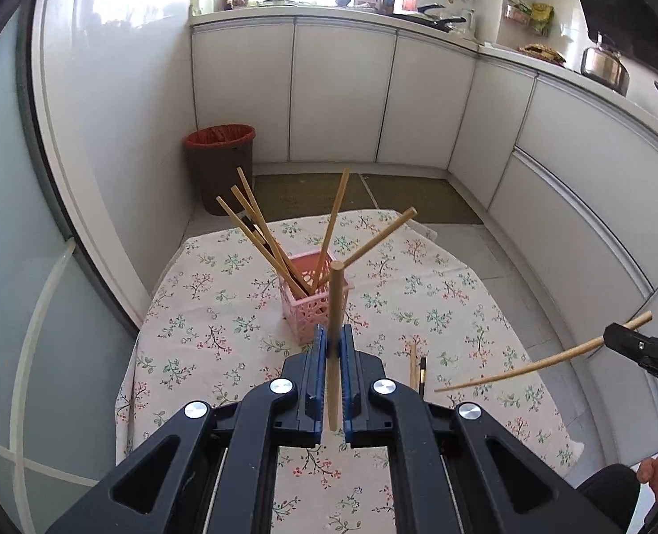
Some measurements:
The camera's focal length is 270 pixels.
**Question:** In this picture, how far from the camera is the surface at 454,375, in meters?
**Answer:** roughly 0.345 meters

**Question:** distance from camera to the flowered tablecloth at 210,287, in meters?
**Answer:** roughly 0.427 meters

**Question:** Taking depth into account, what's the distance between the flowered tablecloth at 210,287 and the surface at 454,375, in meters?
**Answer:** roughly 0.405 meters

**Question:** camera distance: the surface at 482,103 less than the surface at 158,414?
**Answer:** no

**Question:** What is the depth value of the surface at 506,179, in meters?
**Answer:** roughly 0.876 meters

**Question:** Say how far the surface at 516,68 is from the surface at 158,414. (in meters)
**Answer:** roughly 1.378 meters

**Question:** How far back from the lens is the surface at 516,68, in meters?
**Answer:** roughly 0.641 meters

**Question:** Say whether the surface at 234,277 is located less than 0.9 meters from the camera that shot this.
**Answer:** yes

